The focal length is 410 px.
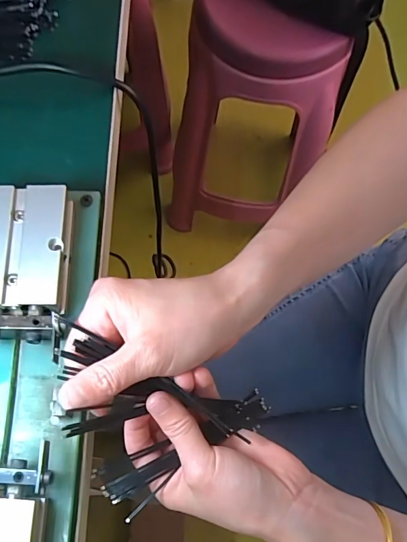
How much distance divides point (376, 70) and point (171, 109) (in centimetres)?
50.2

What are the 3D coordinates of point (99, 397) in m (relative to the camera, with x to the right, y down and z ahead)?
(-0.052, 0.065, 0.189)

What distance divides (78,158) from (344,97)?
27.05 inches

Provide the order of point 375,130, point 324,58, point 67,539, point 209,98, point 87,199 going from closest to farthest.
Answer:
point 67,539 → point 87,199 → point 375,130 → point 324,58 → point 209,98

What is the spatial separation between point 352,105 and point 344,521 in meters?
0.784

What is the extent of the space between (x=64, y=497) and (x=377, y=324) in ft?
1.128

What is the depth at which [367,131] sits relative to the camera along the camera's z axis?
0.994 feet

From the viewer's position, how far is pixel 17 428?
0.682 ft

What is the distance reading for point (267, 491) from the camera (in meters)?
0.200

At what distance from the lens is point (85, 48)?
0.345 metres

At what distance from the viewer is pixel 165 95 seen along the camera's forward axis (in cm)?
113.6

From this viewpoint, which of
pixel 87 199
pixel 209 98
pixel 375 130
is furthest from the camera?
pixel 209 98

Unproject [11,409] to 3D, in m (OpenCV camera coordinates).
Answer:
(-0.113, 0.083, 0.217)

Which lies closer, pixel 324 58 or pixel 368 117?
pixel 368 117

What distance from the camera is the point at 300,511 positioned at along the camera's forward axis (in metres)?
0.203

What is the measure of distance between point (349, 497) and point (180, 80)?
1054mm

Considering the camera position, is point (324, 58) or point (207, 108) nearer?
point (324, 58)

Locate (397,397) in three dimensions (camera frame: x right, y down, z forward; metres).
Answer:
(0.168, 0.117, 0.354)

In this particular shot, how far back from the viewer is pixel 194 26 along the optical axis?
863mm

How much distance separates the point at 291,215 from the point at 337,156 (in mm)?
59

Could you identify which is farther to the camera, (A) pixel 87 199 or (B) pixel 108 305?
(A) pixel 87 199

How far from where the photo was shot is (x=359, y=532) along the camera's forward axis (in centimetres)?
21.0

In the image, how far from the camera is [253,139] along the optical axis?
4.300 ft
